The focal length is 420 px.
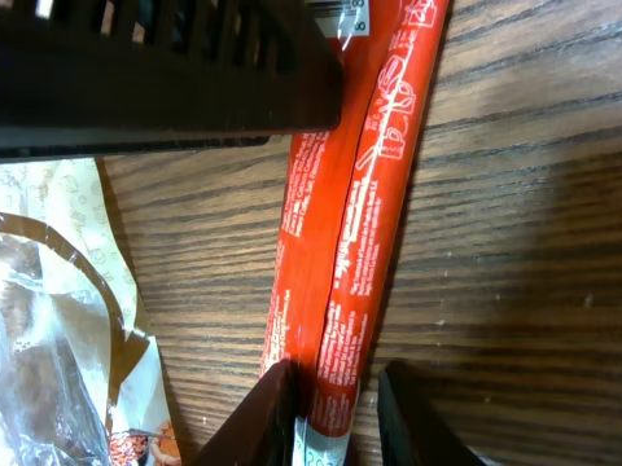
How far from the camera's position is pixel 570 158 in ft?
0.231

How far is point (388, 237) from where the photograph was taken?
0.282 ft

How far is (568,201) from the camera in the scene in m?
0.072

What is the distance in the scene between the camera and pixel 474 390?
87 mm

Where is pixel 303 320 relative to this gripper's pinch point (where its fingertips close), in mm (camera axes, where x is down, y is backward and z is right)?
(-15, 0, -8)

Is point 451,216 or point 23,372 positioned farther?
point 23,372

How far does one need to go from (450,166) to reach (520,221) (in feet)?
0.056

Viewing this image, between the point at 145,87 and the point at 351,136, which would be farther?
the point at 351,136

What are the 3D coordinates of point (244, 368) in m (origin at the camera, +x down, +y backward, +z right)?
(0.039, -0.123, -0.019)

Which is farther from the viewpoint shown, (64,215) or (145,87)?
(64,215)

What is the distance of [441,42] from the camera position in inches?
3.12

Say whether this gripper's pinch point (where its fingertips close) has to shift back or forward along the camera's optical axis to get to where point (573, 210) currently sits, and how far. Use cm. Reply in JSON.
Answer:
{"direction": "back", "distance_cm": 2.3}

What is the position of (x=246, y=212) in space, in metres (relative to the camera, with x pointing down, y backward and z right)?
(-0.005, -0.113, -0.017)

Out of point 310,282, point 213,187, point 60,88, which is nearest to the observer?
point 60,88

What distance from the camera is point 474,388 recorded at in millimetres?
87

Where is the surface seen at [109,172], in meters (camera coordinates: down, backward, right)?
(-0.020, -0.142, -0.066)

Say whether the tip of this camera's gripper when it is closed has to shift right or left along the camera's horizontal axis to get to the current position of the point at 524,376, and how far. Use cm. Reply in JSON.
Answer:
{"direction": "right", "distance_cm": 3.6}

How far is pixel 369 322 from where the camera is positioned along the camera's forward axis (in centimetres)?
9.0

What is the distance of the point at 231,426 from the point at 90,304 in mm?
97

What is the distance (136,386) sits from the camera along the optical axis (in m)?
0.138

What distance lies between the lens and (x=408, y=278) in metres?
0.091

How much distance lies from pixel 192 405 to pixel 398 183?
10.3cm

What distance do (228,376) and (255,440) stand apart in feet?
0.226

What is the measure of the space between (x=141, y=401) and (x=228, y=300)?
4.8 centimetres

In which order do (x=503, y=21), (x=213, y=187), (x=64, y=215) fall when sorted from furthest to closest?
(x=64, y=215) > (x=213, y=187) > (x=503, y=21)

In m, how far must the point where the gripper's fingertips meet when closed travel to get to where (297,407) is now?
0.012
